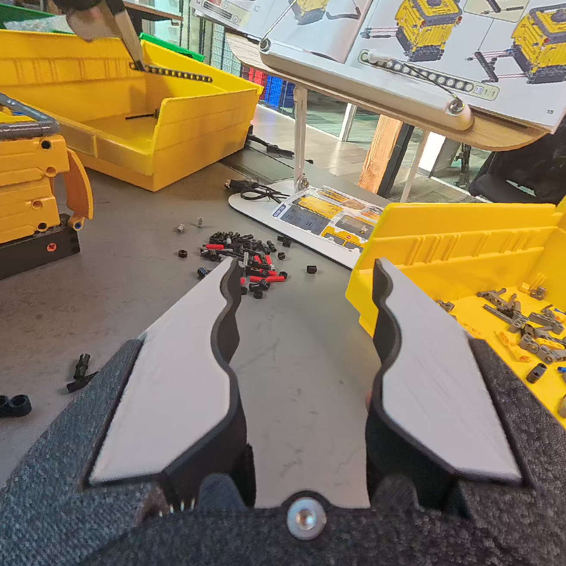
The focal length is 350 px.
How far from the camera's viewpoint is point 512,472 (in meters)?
0.06

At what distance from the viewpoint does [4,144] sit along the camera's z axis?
207 millimetres

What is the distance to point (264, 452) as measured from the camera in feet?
0.61

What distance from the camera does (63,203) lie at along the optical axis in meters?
0.35

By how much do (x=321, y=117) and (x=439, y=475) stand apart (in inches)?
209.42

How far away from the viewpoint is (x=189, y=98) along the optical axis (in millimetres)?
387

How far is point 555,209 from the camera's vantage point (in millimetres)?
358

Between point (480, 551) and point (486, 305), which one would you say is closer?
point (480, 551)

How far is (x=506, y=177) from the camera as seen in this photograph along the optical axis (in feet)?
6.89

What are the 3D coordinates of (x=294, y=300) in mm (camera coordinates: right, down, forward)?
(12, 15, 300)

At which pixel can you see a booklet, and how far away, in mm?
[411, 14], 298 mm

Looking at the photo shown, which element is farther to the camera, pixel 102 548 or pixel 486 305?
pixel 486 305

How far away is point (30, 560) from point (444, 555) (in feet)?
0.19

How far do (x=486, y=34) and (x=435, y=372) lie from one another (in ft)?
1.06

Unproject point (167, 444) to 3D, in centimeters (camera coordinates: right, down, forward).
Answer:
(-2.1, 3.1, 6.7)

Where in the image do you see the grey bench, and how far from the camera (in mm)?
(8, 327), 224 mm

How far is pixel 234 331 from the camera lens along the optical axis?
10.8cm

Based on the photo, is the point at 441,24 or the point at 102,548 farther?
the point at 441,24

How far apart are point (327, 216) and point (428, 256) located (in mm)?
168
